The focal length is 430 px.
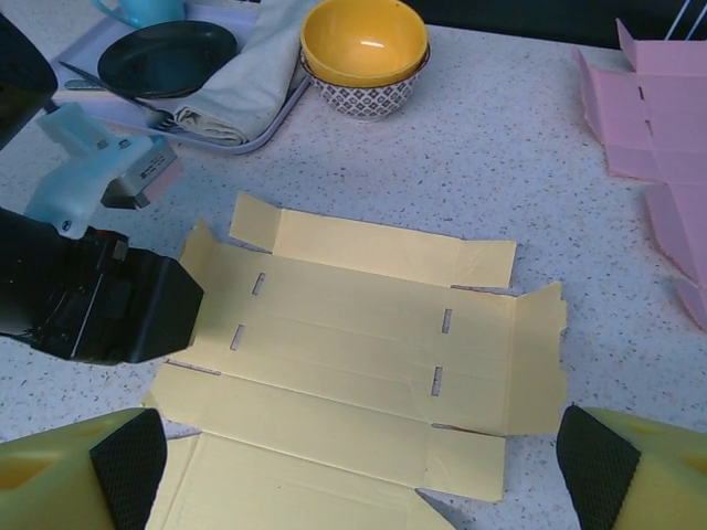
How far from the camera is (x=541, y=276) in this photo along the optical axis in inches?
12.82

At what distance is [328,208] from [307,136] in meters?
0.095

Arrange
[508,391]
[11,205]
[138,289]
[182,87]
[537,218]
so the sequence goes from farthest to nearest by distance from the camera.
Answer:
1. [182,87]
2. [11,205]
3. [537,218]
4. [508,391]
5. [138,289]

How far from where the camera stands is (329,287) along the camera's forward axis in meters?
0.332

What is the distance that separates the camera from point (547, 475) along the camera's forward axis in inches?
10.01

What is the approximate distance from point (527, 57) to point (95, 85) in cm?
47.8

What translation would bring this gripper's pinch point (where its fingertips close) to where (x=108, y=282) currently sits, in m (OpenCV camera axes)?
(-0.121, -0.028, 0.116)

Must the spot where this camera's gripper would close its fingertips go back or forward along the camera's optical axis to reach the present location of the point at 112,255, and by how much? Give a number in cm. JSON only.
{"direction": "forward", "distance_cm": 11.7}

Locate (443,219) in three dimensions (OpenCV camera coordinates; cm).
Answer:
(7.3, -4.2, 36.0)

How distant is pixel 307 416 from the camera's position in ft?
0.922

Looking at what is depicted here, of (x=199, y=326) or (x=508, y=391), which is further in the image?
(x=199, y=326)

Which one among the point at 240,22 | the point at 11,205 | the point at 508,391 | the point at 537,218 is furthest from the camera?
the point at 240,22

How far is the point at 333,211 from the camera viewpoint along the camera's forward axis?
37.2 cm

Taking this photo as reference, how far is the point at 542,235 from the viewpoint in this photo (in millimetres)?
345

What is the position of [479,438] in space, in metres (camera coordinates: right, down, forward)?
(0.077, 0.105, 0.266)

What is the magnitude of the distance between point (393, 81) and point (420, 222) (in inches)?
4.80

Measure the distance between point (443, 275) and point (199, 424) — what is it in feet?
0.661

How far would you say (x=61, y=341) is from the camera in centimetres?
20.0

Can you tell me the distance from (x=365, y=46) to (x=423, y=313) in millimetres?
266

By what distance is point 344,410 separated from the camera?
0.282m

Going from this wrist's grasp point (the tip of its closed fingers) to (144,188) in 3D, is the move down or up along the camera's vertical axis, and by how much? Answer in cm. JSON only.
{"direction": "up", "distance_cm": 8.2}

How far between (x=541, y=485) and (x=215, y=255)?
28.1 cm

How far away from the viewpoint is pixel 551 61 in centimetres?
46.3

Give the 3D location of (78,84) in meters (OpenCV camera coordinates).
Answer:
(-0.310, -0.208, 0.481)

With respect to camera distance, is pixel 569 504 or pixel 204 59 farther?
pixel 204 59

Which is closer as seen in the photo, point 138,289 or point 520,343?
point 138,289

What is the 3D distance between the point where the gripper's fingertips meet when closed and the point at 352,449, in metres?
0.192
